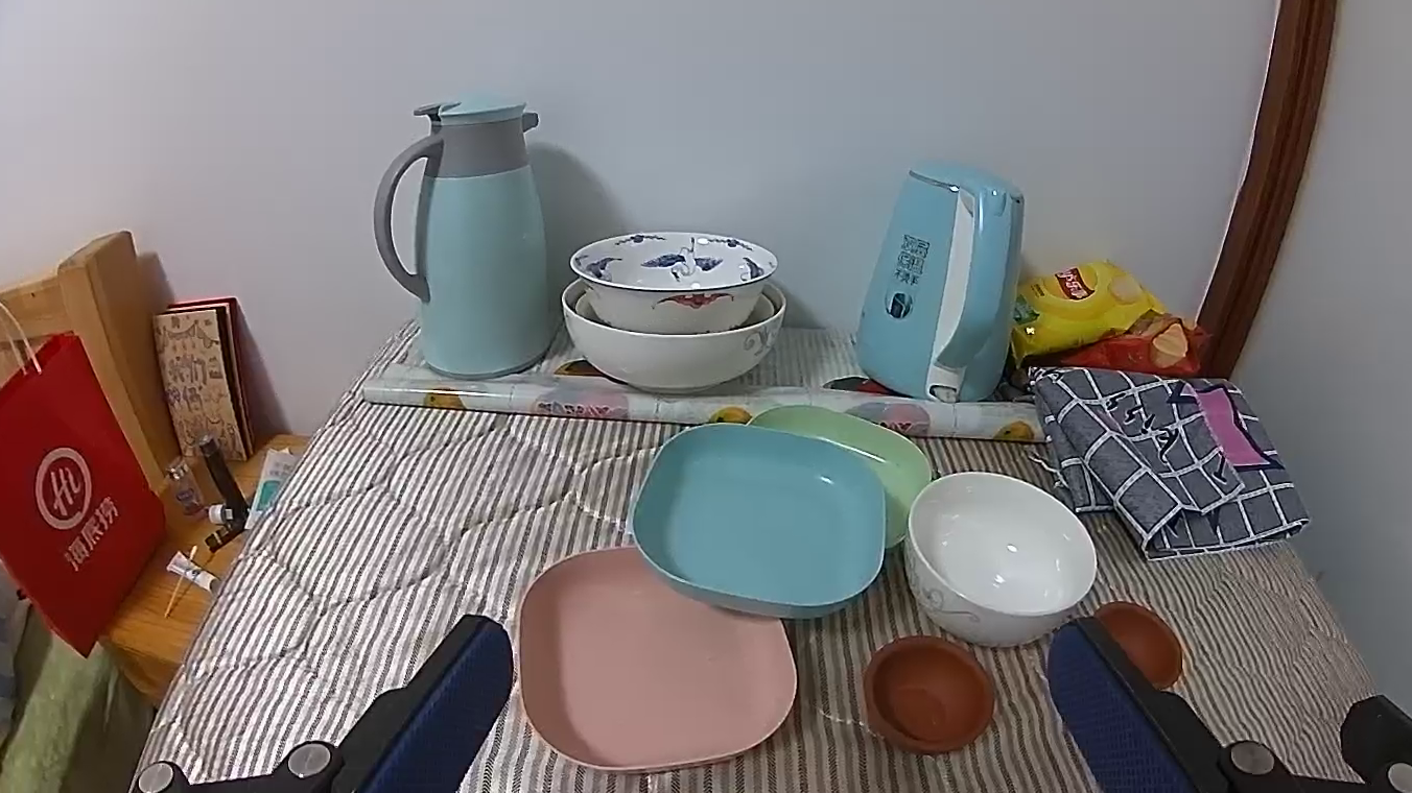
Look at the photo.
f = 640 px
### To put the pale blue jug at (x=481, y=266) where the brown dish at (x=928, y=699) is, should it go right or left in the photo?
Right

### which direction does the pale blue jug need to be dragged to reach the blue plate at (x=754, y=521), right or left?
Right

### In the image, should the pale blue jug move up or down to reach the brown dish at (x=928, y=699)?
Down

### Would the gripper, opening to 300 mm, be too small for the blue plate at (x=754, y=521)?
No

